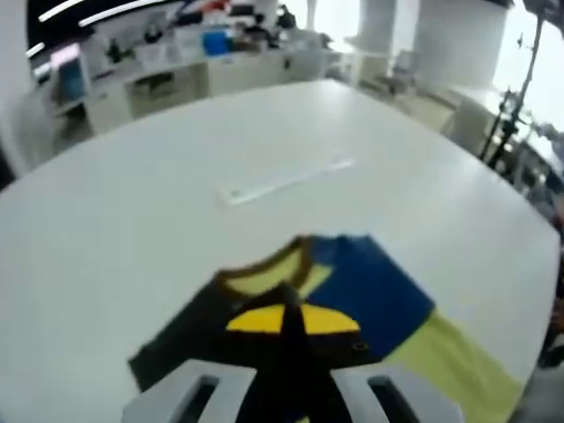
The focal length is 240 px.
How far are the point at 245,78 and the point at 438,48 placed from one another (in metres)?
3.495

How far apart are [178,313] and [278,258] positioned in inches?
6.04

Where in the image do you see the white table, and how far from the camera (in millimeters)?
[149, 214], 376 millimeters

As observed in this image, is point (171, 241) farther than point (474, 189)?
No

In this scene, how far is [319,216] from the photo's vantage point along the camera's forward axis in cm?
38.1

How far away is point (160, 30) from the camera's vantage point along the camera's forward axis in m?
3.534

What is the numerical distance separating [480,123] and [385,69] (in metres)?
2.201

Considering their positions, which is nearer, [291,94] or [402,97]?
[291,94]

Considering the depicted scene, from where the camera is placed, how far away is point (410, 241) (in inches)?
13.42

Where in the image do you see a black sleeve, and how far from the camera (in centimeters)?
[187, 336], 23.4 centimeters

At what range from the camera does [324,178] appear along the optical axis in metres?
0.451

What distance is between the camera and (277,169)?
0.469 metres

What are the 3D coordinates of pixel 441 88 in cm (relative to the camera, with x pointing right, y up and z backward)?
(280.8, 218.6, -304.1)

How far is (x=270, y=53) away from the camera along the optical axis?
1944 millimetres

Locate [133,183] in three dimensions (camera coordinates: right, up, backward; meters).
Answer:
(-0.324, 0.060, -0.438)

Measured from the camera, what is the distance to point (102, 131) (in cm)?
154.9

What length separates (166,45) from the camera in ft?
4.833

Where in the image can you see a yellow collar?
(265, 272)

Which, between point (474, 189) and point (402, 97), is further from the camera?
point (402, 97)

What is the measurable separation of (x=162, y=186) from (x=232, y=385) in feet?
1.481
